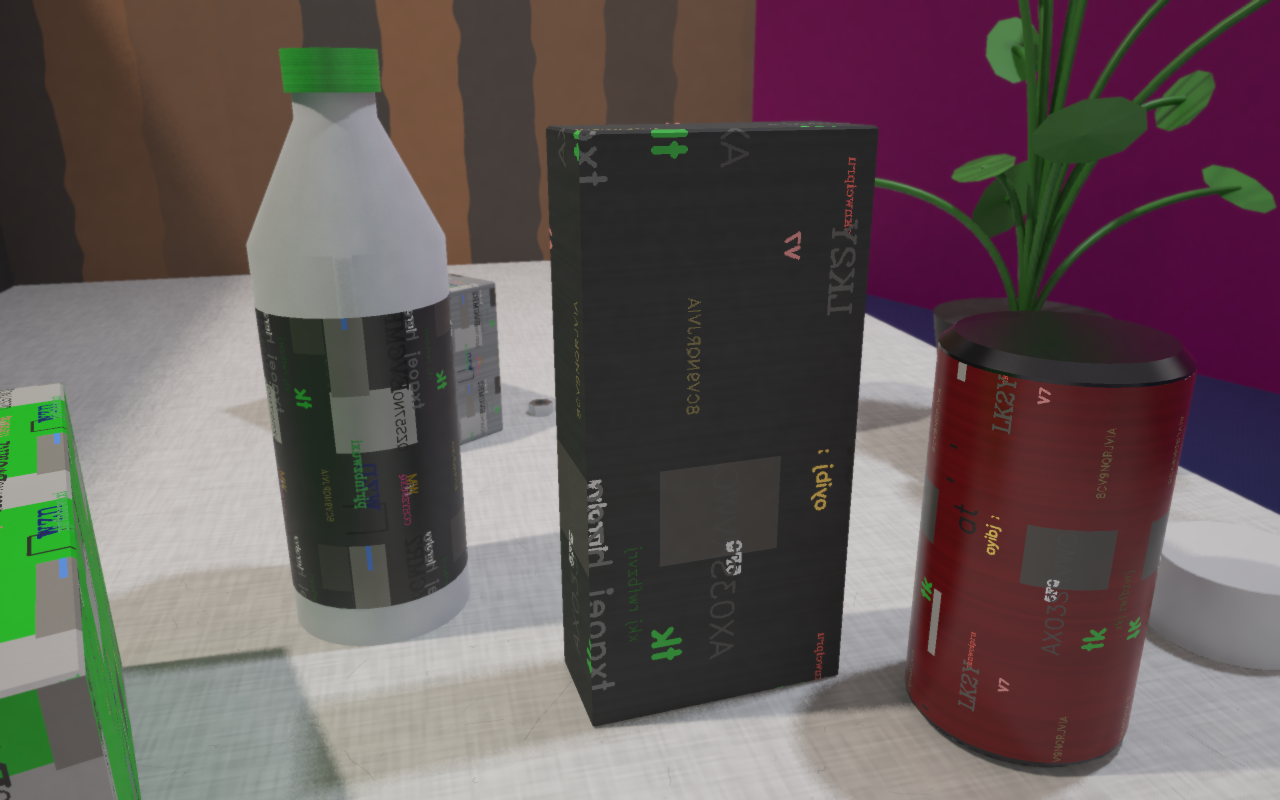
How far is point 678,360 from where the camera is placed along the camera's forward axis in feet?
0.854

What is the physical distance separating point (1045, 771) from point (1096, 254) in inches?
163.84

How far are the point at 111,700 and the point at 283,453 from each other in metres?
0.122

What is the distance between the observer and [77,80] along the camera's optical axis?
2.944 feet

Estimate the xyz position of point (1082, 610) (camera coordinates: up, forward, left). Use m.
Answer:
(-0.056, 0.251, -0.118)

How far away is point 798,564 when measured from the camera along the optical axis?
29.5cm

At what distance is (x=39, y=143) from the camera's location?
90.6 cm

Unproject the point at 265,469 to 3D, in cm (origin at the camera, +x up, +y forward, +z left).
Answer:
(-3.6, 48.6, 19.4)

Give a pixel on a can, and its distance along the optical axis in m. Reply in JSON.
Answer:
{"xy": [1043, 529], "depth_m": 0.246}

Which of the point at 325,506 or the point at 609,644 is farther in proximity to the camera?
the point at 325,506

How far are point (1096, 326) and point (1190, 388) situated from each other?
34 millimetres

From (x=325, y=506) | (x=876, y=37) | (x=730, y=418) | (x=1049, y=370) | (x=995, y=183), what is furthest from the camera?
(x=876, y=37)

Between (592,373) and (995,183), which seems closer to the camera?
(592,373)

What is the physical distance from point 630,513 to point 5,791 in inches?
6.31

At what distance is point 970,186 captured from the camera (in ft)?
14.507

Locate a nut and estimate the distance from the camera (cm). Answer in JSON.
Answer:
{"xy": [540, 407], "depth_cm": 56.0}

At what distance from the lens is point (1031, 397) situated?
0.780 feet

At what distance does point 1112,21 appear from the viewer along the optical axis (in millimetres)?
3723

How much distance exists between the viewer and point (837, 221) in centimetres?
26.2
